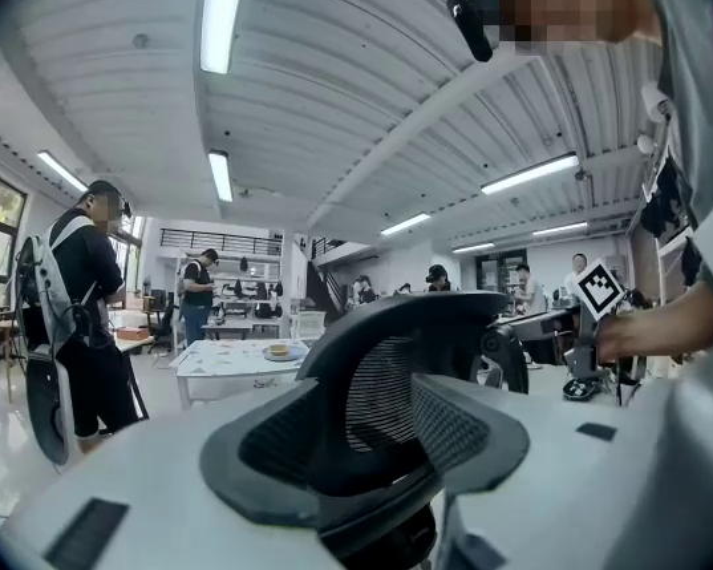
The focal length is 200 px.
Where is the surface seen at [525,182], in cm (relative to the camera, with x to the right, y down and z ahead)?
(259.7, -155.0, 229.2)

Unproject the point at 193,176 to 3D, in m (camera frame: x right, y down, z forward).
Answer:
(-2.538, -1.641, 2.348)

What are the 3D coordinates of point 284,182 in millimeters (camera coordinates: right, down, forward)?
(-1157, -1625, 2879)

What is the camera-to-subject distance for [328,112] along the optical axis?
155.3 cm

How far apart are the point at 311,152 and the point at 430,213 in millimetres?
2710

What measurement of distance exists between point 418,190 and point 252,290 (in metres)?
3.56

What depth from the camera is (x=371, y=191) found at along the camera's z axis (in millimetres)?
3156

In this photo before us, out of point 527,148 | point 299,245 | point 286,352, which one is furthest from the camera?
point 299,245

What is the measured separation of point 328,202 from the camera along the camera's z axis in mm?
3253

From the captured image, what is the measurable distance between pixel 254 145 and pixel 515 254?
6266 mm

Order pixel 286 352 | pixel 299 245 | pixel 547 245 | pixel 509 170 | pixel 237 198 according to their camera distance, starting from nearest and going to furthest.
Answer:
pixel 286 352 < pixel 509 170 < pixel 237 198 < pixel 547 245 < pixel 299 245

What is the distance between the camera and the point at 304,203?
368.2 centimetres

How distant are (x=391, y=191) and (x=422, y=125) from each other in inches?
63.50

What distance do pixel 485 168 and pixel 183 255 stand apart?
5.42m

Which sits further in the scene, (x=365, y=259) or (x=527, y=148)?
(x=365, y=259)

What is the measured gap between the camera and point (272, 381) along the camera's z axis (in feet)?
3.83

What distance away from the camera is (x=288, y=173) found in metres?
2.62

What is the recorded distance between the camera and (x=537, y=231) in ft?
11.28

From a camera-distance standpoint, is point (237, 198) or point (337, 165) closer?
point (337, 165)

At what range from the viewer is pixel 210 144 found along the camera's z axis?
175.2cm

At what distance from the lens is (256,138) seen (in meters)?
1.85

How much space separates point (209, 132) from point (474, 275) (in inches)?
248.02

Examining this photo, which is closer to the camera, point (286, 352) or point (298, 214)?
point (286, 352)
